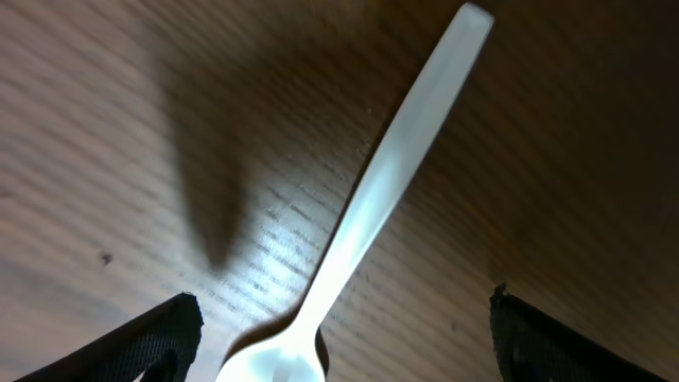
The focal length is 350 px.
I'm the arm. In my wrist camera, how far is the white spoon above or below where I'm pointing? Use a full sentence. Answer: In the gripper frame, the vertical correction needed to align with the white spoon is 3.2 centimeters down.
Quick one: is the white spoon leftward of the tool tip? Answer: yes
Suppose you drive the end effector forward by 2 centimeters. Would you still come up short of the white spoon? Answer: no
